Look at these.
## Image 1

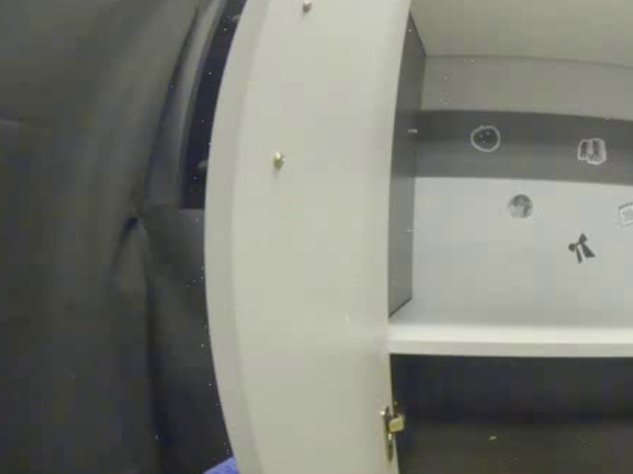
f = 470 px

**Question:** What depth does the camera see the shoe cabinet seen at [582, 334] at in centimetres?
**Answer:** The depth is 37.3 cm.

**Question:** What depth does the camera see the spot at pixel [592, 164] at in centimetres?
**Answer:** Close to 56.9 cm.

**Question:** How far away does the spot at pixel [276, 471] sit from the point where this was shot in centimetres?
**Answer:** Approximately 18.8 cm.

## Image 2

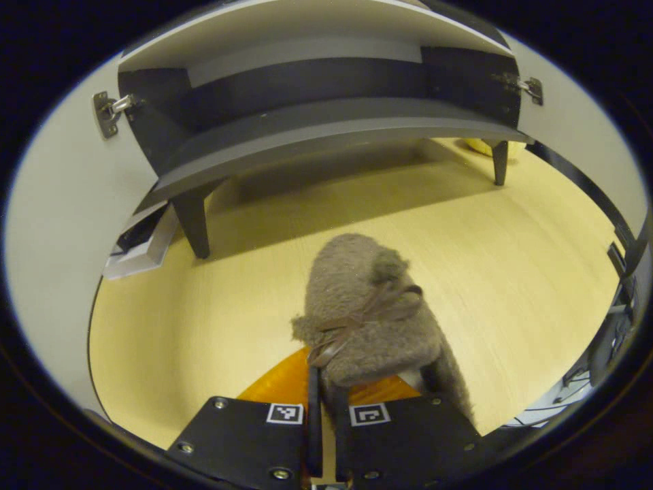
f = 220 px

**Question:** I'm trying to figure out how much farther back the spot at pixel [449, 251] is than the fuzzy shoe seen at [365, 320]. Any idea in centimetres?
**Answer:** It's 7.2 cm farther away.

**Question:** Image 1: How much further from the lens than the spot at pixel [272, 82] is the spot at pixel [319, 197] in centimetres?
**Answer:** Estimated 6.5 cm.

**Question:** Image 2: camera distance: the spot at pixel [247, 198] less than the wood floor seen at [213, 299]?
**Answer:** No.

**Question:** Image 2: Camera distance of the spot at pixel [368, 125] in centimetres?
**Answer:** The spot at pixel [368, 125] sits about 15.0 cm away.

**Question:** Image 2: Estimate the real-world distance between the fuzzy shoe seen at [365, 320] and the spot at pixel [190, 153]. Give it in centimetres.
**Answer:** roughly 23.6 cm

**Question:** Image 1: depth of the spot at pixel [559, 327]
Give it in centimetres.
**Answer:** Somewhere near 41.3 cm.

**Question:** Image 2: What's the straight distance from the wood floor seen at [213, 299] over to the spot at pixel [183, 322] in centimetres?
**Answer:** Close to 4.2 cm.

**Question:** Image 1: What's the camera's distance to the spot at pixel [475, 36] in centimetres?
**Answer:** The depth is 57.3 cm.

